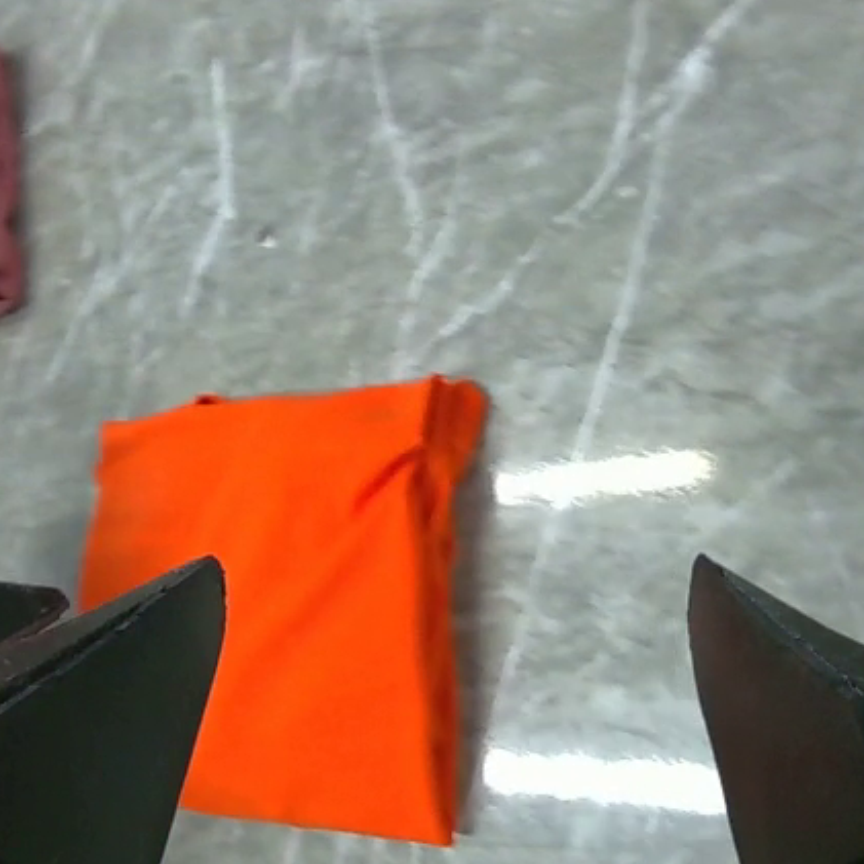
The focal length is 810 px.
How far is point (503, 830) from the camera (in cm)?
34.6
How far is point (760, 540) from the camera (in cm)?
30.5
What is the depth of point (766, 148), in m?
0.315
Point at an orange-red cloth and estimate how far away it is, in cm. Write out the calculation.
Pixel: (315, 495)
Edge pixels: (259, 818), (290, 397)
Apparent size = sqrt((290 - 259)^2 + (818 - 397)^2) = 422 px
True size ≈ 19.8 cm
Distance from the camera = focal length * true size / apparent size = 810 * 19.8 / 422 = 38.0 cm
